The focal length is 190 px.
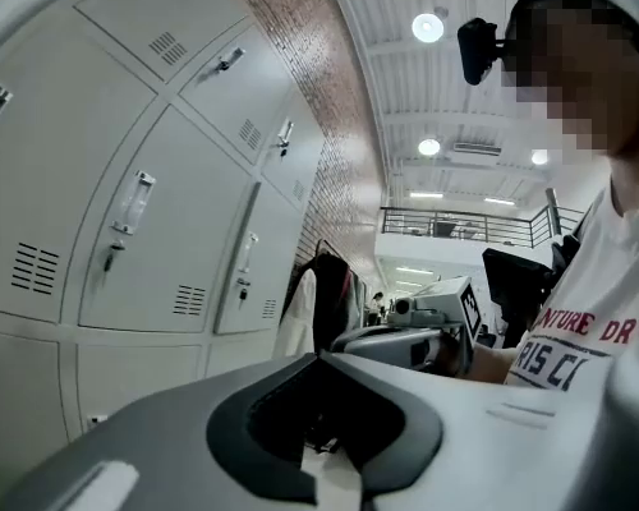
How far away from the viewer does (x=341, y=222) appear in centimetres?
258.5

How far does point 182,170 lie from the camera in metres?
0.322

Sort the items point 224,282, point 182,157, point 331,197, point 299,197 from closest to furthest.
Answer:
1. point 182,157
2. point 224,282
3. point 299,197
4. point 331,197

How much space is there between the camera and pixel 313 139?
2.634ft

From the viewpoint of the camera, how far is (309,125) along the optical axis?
0.761m

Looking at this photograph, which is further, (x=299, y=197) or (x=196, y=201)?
(x=299, y=197)

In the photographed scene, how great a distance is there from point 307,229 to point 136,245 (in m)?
1.504

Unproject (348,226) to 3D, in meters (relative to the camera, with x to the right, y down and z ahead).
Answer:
(0.430, -0.432, 2.858)

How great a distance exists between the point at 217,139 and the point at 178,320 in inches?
16.44

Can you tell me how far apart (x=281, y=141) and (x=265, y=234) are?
0.333 meters

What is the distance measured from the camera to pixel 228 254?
457 mm

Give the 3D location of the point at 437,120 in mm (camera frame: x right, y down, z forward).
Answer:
(3014, -3463, 3973)

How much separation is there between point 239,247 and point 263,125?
377 millimetres

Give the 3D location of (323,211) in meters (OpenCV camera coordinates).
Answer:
(0.048, -0.471, 2.033)

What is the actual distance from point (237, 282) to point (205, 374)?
0.844ft

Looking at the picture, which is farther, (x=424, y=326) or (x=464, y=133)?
(x=464, y=133)

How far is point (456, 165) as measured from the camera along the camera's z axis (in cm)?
476.0

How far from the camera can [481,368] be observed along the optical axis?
17.8cm

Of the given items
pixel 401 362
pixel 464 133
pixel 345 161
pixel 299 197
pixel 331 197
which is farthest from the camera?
pixel 464 133

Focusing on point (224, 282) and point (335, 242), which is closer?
point (224, 282)

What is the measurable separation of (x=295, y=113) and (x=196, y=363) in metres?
0.882

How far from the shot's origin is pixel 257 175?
0.523m

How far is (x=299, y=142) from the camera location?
704 mm
